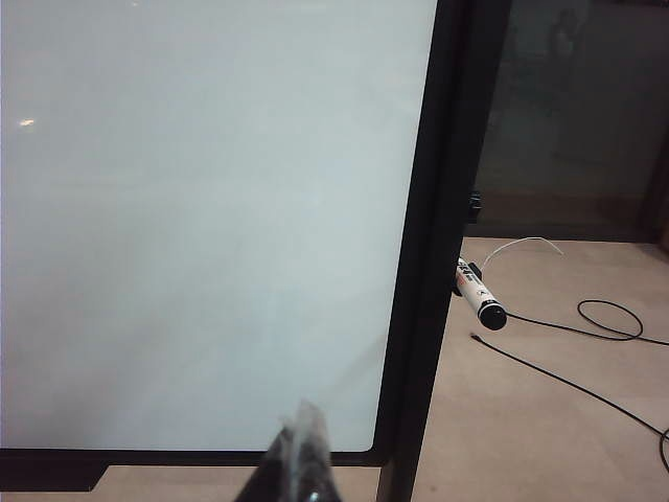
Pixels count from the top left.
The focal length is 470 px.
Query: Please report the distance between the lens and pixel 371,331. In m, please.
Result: 0.346
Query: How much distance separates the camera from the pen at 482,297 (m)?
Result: 0.282
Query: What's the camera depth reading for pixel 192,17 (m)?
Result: 0.258
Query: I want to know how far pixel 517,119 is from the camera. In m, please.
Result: 2.296
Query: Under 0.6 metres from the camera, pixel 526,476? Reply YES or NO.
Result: NO.
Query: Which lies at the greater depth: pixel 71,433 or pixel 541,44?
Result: pixel 541,44
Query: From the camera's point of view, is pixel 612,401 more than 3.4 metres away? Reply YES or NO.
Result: NO.
